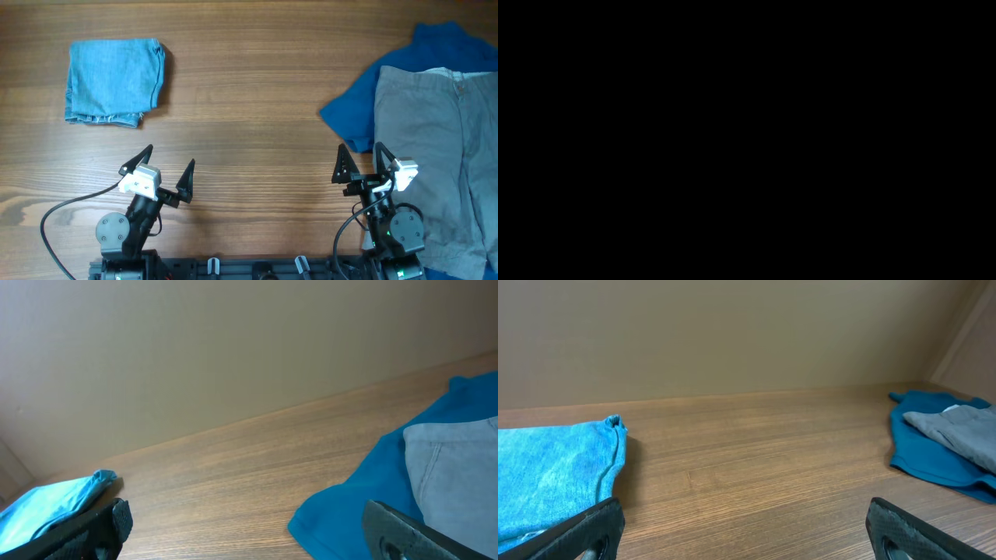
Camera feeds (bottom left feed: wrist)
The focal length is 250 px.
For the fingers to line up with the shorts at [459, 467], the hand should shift 217 millimeters to the right.
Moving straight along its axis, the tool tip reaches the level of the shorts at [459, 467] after 143 millimeters.
